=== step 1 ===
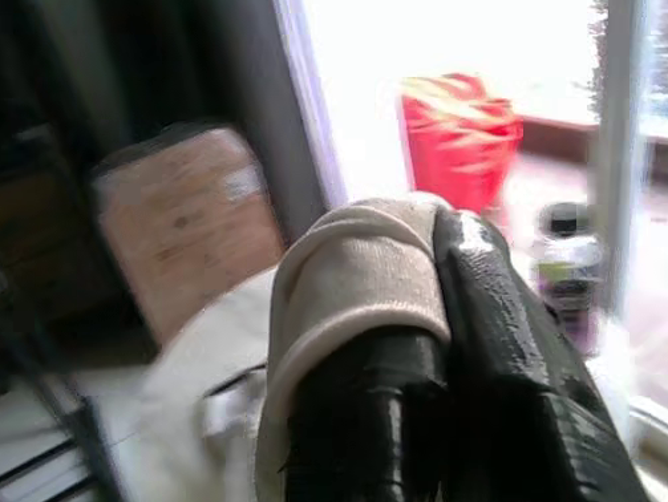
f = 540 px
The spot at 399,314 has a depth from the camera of 0.061 metres.
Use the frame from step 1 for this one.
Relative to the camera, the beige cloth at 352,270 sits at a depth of 0.070 metres.
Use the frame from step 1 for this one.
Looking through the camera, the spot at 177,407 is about 0.646 metres away.
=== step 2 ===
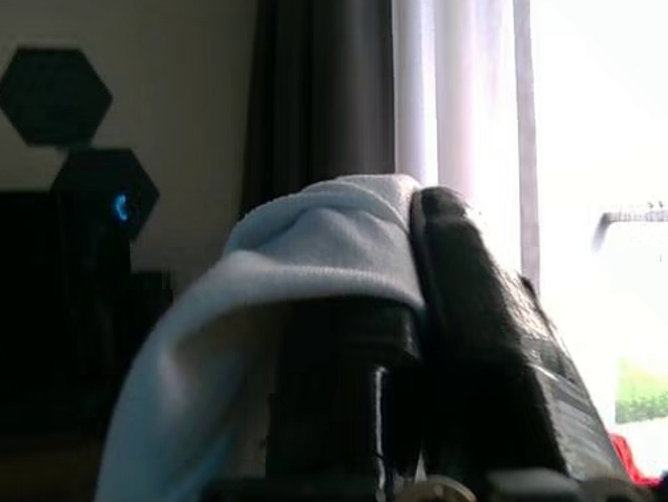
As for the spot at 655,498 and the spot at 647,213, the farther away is the spot at 647,213.
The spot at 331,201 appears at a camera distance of 0.080 metres.
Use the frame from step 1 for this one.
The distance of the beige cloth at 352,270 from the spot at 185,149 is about 1.181 metres.
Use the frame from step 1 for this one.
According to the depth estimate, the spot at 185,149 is 1.182 metres from the camera.
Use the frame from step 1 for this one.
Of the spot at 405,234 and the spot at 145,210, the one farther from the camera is the spot at 145,210.
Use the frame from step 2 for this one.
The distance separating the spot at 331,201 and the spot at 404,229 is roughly 0.012 metres.
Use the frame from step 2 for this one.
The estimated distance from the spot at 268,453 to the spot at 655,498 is 0.047 metres.
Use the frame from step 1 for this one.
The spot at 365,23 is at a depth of 0.997 metres.
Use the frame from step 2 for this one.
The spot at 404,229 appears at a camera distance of 0.079 metres.
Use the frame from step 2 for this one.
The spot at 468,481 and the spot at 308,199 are 0.047 metres apart.
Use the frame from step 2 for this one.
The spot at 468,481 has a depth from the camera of 0.074 metres.
